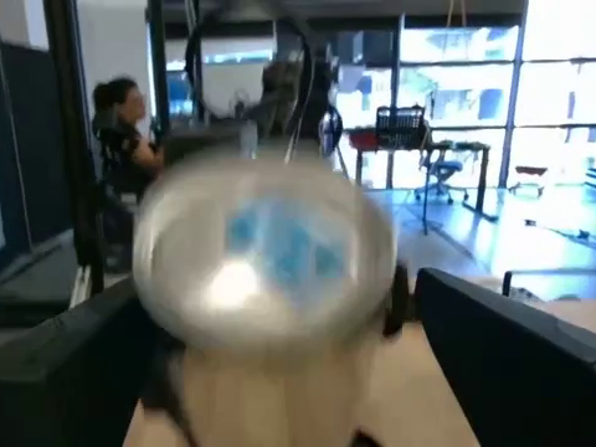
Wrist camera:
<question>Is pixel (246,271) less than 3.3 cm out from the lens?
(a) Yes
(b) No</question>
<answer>b</answer>
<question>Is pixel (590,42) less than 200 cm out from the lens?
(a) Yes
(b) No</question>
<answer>b</answer>
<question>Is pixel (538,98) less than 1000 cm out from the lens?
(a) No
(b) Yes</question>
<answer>b</answer>
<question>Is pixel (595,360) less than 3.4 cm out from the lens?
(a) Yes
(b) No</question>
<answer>b</answer>
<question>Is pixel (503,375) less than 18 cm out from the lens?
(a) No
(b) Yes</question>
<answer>b</answer>
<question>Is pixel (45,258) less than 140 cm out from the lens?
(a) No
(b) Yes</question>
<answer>a</answer>
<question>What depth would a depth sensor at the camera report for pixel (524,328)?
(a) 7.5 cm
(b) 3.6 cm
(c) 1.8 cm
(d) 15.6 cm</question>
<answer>a</answer>
